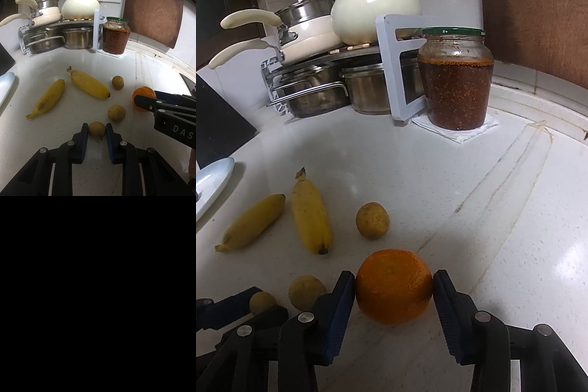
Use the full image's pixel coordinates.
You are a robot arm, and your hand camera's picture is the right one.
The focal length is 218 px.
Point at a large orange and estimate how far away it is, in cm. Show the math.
Location: (394, 286)
Edge pixels: (355, 286), (432, 286)
Span in pixels = 432 - 355 = 77 px
True span ≈ 4.1 cm
Distance from the camera = focal length · true span / span in pixels = 218 · 4.1 / 77 = 11.6 cm
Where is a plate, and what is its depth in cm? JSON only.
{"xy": [209, 179], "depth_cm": 31.1}
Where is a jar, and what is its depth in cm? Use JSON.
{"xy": [455, 82], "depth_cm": 21.7}
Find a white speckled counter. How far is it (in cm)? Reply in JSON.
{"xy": [513, 257], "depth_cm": 14.3}
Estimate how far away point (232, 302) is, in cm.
11.8
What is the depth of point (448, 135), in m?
0.265
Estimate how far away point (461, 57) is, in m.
0.192
